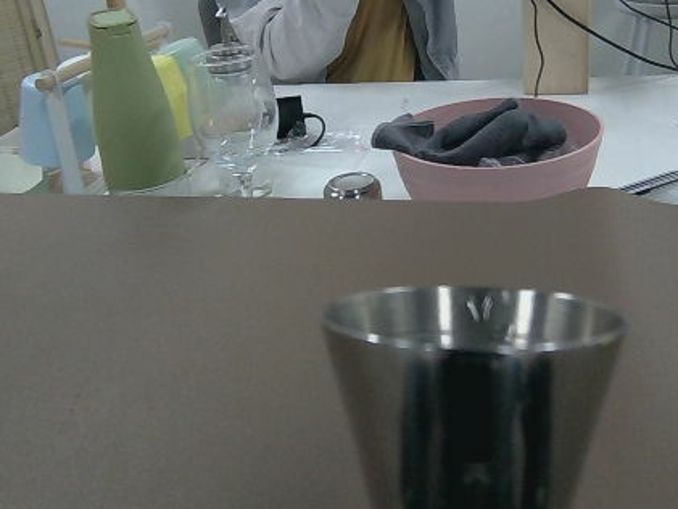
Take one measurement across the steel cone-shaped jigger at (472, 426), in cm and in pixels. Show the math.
Real span ≈ 5.2 cm
Endpoints: (351, 426), (591, 426)
Span in pixels = 591 - 351 = 240 px
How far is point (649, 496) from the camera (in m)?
0.29
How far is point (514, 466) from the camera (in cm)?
14.6
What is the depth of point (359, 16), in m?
1.24
